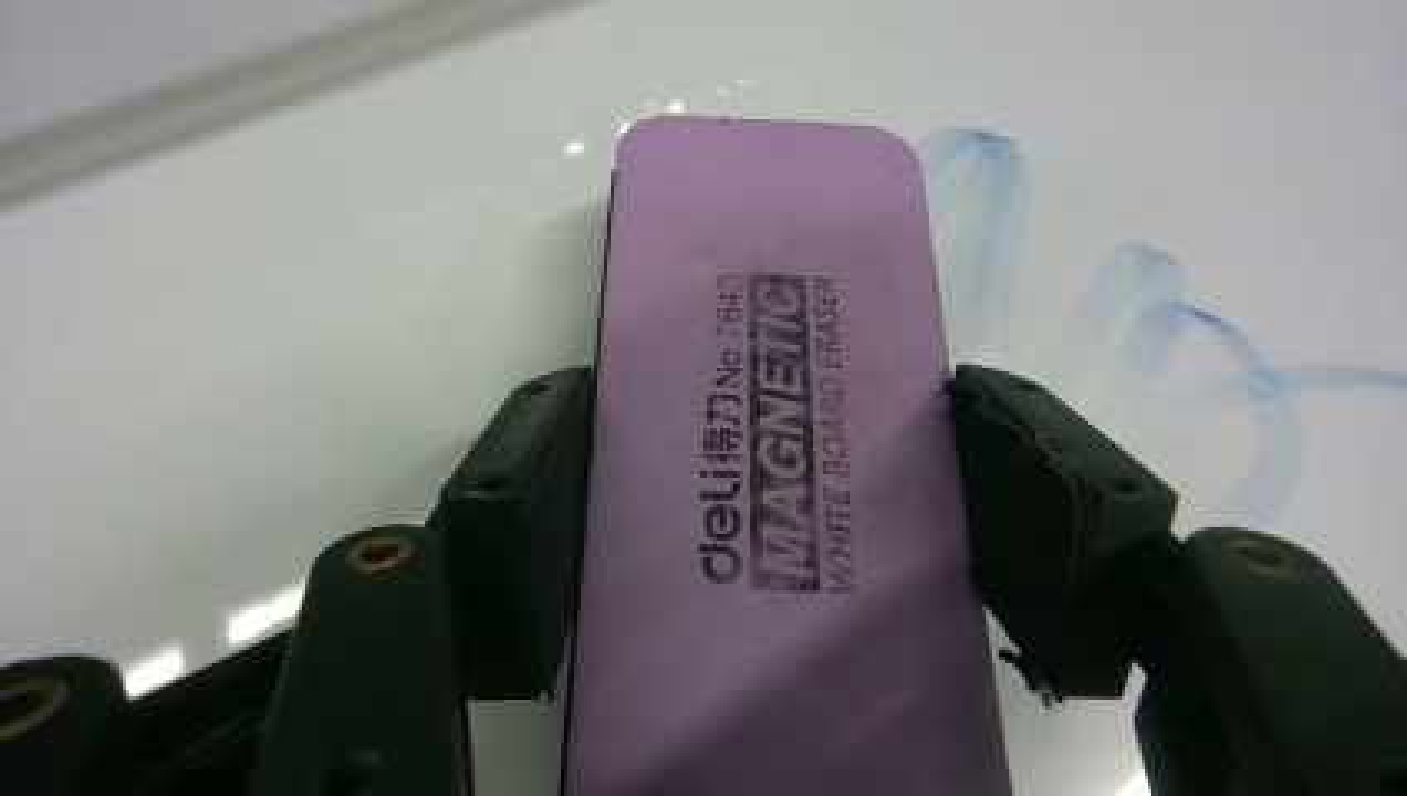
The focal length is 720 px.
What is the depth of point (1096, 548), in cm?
6.6
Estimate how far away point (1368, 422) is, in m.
0.133
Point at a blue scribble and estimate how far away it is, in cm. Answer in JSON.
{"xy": [1136, 320], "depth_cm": 14.0}
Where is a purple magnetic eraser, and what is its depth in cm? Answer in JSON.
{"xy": [784, 671], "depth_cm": 7.7}
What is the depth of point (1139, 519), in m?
0.065
